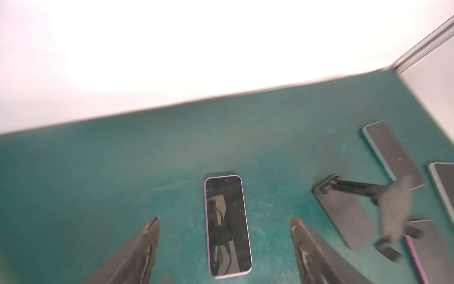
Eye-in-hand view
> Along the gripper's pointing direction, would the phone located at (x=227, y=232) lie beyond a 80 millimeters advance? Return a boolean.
true
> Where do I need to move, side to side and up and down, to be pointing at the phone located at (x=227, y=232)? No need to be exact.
9 millimeters right and 185 millimeters down
